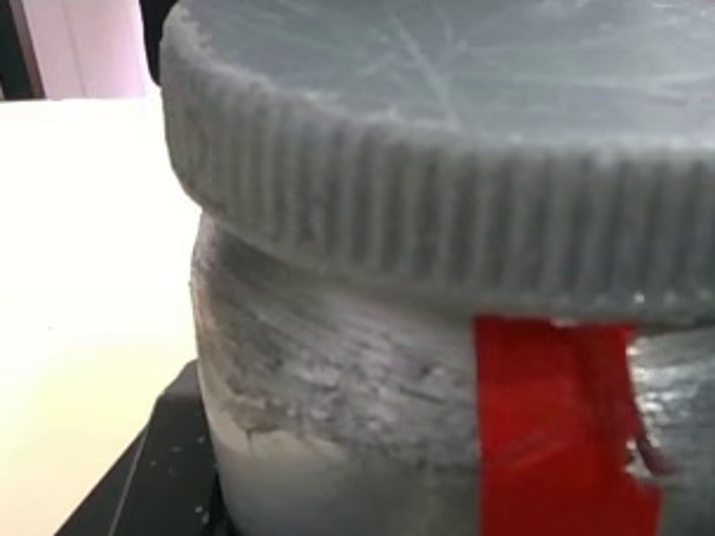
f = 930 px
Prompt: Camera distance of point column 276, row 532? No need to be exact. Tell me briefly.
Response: Along the camera's viewing axis, point column 276, row 532 is 6 centimetres out.

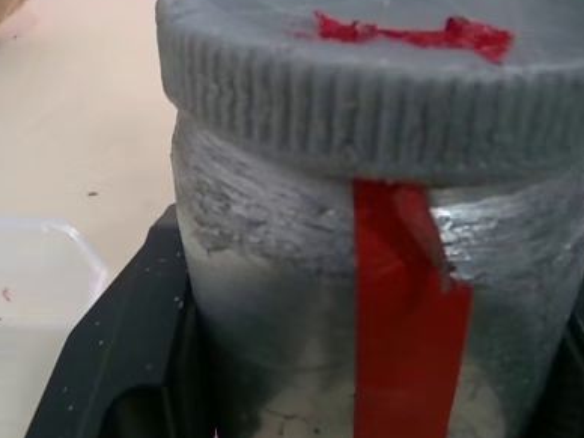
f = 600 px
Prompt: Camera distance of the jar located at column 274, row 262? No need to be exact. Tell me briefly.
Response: Along the camera's viewing axis, the jar located at column 274, row 262 is 6 centimetres out.

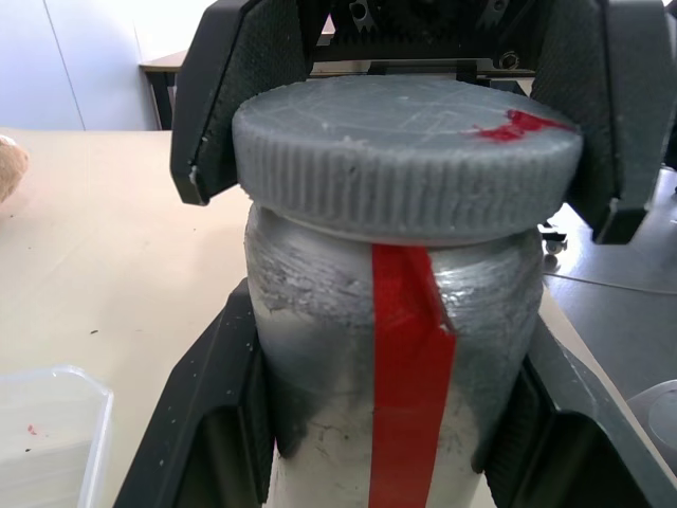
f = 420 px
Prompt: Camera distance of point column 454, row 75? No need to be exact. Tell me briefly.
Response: Along the camera's viewing axis, point column 454, row 75 is 11 centimetres out.

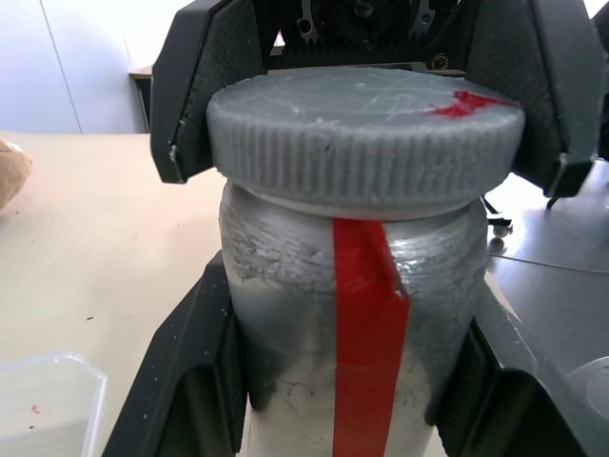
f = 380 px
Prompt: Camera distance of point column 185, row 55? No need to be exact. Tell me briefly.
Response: Along the camera's viewing axis, point column 185, row 55 is 6 centimetres out.

